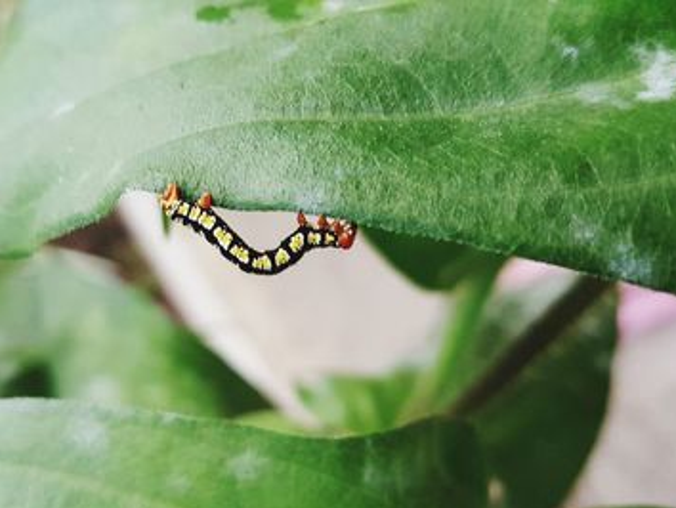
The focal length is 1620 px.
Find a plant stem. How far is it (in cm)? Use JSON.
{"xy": [531, 344], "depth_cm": 20.3}
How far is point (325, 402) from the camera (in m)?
0.25
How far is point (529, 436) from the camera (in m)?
0.22
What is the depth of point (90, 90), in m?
0.17
